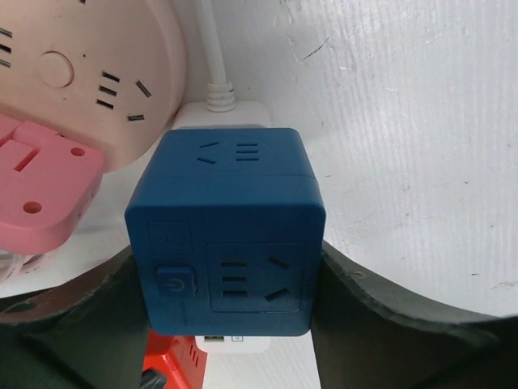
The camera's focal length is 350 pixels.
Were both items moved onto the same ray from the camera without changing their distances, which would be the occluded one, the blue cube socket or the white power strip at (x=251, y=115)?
the white power strip
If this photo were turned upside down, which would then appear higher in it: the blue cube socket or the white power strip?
the blue cube socket
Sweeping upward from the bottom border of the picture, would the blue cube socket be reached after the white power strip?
no
